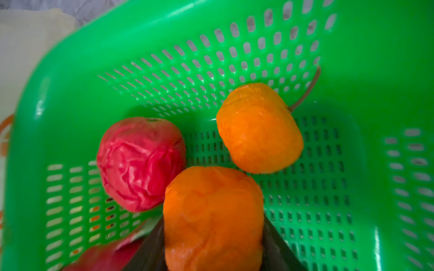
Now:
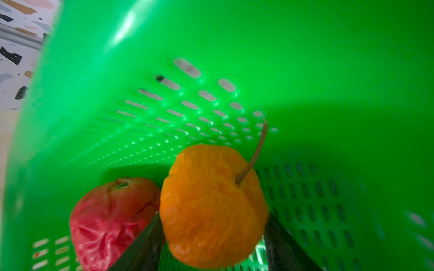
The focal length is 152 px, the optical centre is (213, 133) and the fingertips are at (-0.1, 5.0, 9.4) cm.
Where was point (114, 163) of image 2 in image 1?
[147, 97]
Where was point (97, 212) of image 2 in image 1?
[144, 133]
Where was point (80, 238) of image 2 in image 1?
[122, 155]
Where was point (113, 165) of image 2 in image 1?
[145, 99]
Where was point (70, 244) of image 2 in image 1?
[85, 174]
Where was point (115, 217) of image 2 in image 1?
[161, 140]
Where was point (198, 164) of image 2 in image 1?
[266, 91]
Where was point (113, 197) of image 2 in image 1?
[153, 125]
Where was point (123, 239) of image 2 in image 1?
[164, 163]
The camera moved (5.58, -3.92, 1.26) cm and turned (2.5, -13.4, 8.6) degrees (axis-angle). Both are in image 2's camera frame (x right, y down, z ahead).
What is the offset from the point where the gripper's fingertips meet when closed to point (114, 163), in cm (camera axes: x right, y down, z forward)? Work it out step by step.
In image 1: (147, 97)
Lens distortion: small
With the camera's turn undone = (147, 97) rotated by (-2.5, 13.4, -8.6) degrees = (183, 113)
Shift in x = 183 − 114 = 69 px
Pixels from centre = 183 − 213 = -30 px
Depth = (focal length × move right − pixels from centre × move ahead) / shift = (152 × 5.58 − (-30) × 1.26) / 69 = (848.16 − (-37.8)) / 69 = 885.96 / 69 = 12.8 cm
Right of the camera ≈ -8.4 cm
Down from the camera ≈ 2.3 cm
Offset = (right, down, depth) − fingertips = (-8.4, 2.3, 12.8) − (-0.1, 5.0, 9.4) = (-8.3, -2.7, 3.4) cm
Would the fingertips close on that exact spot? no
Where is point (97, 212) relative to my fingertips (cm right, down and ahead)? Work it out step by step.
In image 1: (144, 133)
Lens distortion: small
With the camera's turn undone = (144, 133) rotated by (-2.5, 13.4, -8.6) degrees = (184, 146)
Shift in x = 184 − 97 = 87 px
Pixels from centre = 184 − 213 = -29 px
Depth = (focal length × move right − pixels from centre × move ahead) / shift = (152 × 5.58 − (-29) × 1.26) / 87 = (848.16 − (-36.54)) / 87 = 884.7 / 87 = 10.2 cm
Right of the camera ≈ -7.8 cm
Down from the camera ≈ 5.0 cm
Offset = (right, down, depth) − fingertips = (-7.8, 5.0, 10.2) − (-0.1, 5.0, 9.4) = (-7.7, 0.0, 0.8) cm
Would the fingertips close on that exact spot? no
